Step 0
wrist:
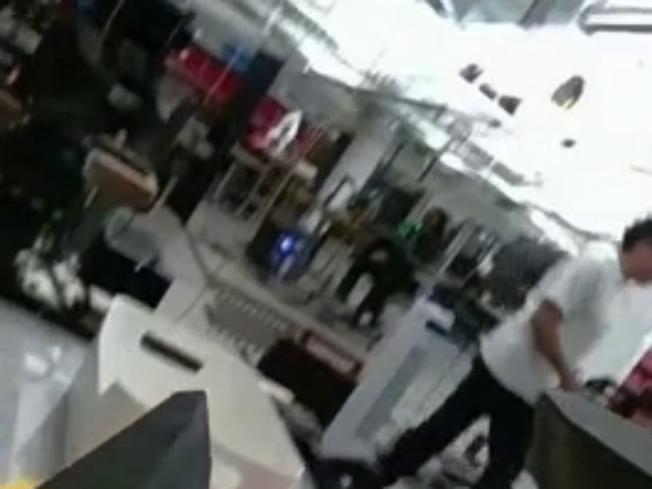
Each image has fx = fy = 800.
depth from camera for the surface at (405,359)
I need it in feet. 9.9
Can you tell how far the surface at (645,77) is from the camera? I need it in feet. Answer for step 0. 16.6
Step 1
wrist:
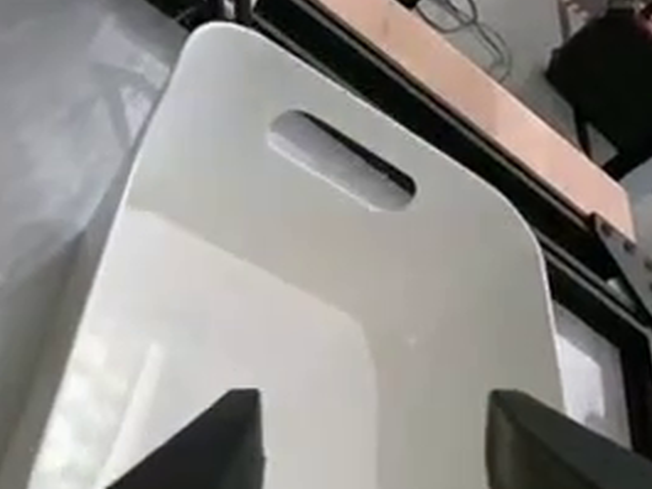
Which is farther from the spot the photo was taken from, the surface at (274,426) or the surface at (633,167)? surface at (633,167)
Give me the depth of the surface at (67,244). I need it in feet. 0.9
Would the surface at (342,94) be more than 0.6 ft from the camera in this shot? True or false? true
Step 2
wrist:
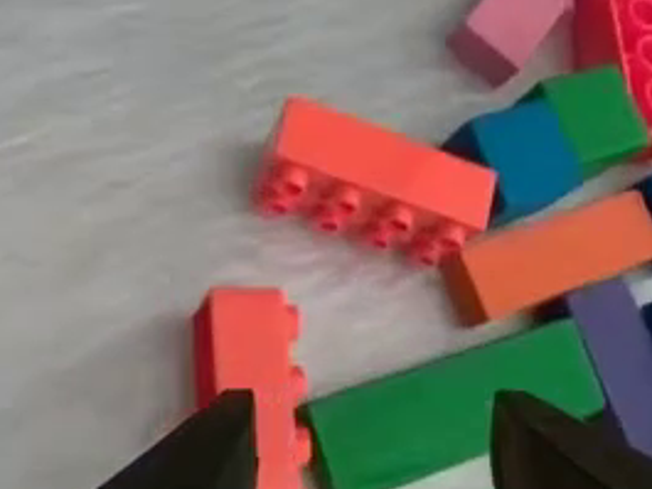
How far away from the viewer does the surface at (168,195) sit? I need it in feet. 0.8
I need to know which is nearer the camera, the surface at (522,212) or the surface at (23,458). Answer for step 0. surface at (23,458)
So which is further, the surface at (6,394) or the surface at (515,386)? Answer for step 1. surface at (515,386)
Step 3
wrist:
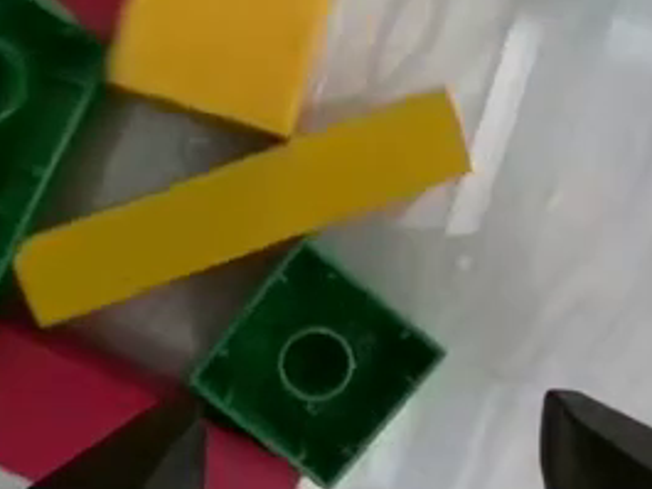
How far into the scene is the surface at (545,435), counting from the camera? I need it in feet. 0.3
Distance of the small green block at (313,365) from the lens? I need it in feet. 0.5
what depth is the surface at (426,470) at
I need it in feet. 0.5
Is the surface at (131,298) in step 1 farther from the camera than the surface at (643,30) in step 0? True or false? false
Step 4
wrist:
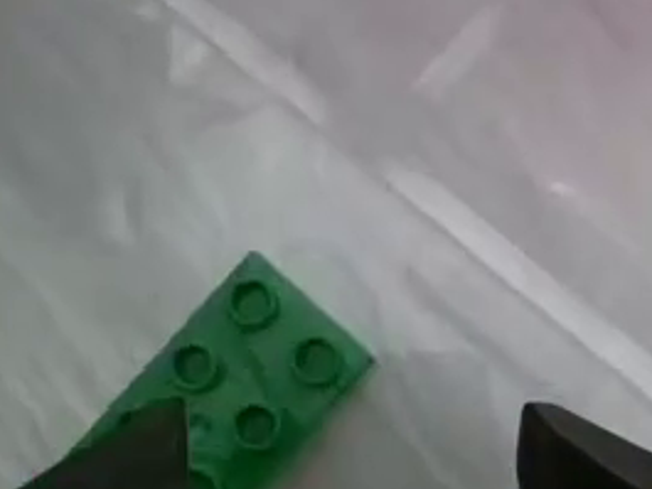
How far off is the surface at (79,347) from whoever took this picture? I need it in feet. 0.6
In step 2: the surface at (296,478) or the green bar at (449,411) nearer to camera surface at (296,478)
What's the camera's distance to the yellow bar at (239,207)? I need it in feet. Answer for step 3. 0.4
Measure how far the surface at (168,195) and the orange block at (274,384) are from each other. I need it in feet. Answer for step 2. 0.2
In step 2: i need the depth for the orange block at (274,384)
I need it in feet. 0.7
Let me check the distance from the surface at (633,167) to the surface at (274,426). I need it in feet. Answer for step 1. 8.3
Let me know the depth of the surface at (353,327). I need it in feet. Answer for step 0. 16.8
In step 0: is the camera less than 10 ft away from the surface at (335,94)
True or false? false
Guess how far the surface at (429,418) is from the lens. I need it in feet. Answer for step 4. 0.5
